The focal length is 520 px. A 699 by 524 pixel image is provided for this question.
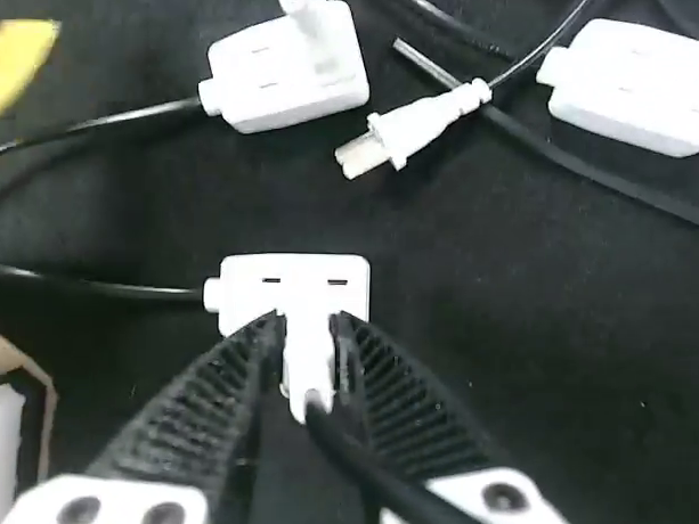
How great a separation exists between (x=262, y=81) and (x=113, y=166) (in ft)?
0.230

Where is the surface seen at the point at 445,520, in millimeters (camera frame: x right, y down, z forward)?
(14, 36, 74)

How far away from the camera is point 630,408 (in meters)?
0.181

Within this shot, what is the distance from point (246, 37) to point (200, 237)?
7.2 cm

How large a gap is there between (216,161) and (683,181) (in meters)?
0.164

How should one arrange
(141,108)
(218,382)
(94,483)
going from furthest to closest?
(141,108) > (218,382) > (94,483)

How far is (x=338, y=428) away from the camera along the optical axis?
96 millimetres

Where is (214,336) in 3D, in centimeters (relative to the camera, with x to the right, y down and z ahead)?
(-5.0, 2.8, 19.3)

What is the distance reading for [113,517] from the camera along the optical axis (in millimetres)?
71

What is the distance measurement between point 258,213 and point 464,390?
9.8 cm

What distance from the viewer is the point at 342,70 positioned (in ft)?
0.537

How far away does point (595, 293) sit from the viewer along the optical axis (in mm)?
181

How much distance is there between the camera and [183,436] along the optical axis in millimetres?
89

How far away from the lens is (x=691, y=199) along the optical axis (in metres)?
0.178

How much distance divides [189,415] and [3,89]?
0.106 metres

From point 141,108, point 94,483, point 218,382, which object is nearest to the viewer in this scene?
point 94,483

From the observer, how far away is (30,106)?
199 millimetres

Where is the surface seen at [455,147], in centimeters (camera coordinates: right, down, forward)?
(3.7, -4.1, 18.4)

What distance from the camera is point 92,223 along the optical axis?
0.197 meters

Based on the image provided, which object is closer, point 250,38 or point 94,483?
point 94,483

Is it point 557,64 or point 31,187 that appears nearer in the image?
point 557,64

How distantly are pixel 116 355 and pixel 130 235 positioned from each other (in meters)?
0.046

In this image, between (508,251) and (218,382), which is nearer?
(218,382)
